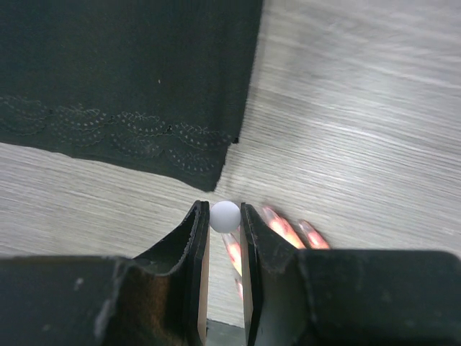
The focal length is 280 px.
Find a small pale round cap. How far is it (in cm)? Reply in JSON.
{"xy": [225, 213], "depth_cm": 14.3}
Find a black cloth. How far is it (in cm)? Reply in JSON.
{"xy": [127, 83], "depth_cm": 15.5}
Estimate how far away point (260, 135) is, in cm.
17.3
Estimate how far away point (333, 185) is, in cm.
18.5
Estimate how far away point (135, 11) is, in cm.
13.6
